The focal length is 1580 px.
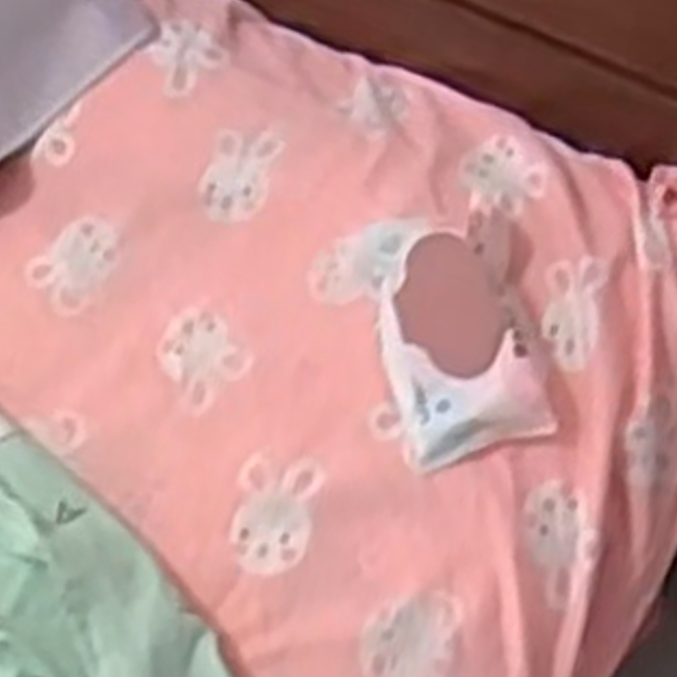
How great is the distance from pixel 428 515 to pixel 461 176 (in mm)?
264

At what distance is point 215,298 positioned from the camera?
3.759ft

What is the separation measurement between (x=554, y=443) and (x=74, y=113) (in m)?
0.469

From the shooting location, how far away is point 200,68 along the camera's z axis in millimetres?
1253

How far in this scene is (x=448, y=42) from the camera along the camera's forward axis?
1.214 meters

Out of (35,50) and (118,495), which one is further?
(35,50)

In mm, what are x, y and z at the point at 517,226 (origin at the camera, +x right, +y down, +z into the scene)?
(127, -79, 1115)

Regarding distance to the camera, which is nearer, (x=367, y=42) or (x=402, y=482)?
(x=402, y=482)

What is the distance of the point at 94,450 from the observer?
3.590 feet

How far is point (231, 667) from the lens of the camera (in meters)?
0.994

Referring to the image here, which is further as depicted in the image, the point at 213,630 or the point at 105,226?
the point at 105,226

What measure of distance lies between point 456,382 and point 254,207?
230mm

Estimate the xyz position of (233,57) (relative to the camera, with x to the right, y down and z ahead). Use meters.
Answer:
(-0.083, -0.222, 1.255)

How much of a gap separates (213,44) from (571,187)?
318mm

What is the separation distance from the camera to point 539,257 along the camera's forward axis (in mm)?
1104

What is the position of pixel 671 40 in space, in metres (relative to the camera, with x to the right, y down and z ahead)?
(0.228, -0.205, 1.067)

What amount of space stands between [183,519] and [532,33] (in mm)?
439

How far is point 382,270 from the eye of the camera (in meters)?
1.093

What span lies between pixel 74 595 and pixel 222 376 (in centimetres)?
20.3

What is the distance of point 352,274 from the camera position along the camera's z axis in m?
1.130

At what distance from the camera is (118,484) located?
107.8cm
